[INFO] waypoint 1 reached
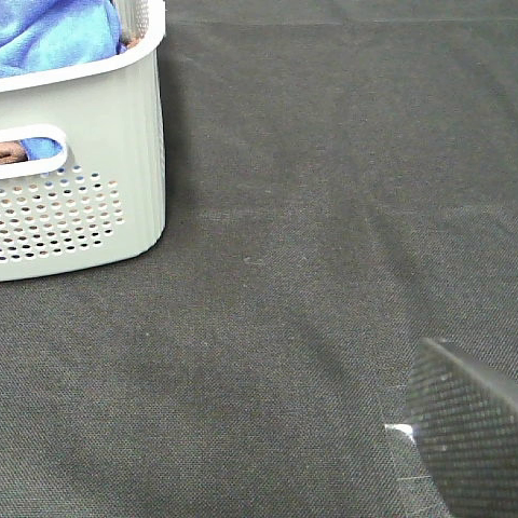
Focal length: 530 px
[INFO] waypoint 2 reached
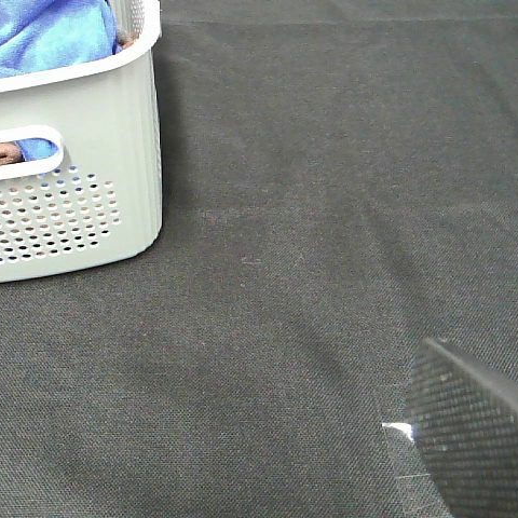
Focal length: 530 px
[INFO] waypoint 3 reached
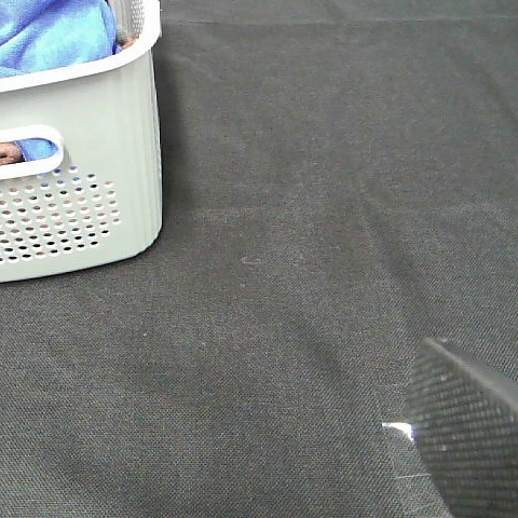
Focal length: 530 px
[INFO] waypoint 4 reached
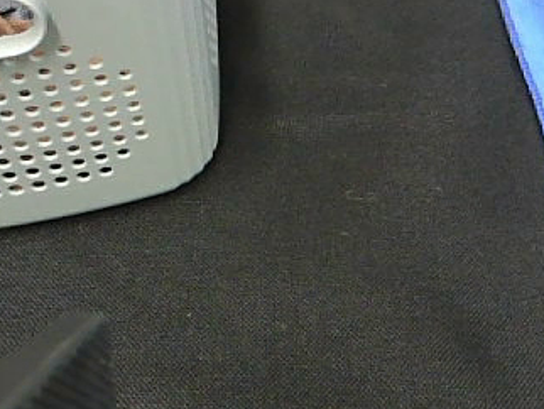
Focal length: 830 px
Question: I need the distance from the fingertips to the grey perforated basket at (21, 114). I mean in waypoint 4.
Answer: About 28.8 centimeters.

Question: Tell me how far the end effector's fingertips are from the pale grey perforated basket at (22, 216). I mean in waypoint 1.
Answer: About 28.6 centimeters.

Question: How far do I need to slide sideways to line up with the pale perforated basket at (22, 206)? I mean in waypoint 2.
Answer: Left by 11.9 centimeters.

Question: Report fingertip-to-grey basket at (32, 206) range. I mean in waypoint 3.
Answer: About 27.8 centimeters.

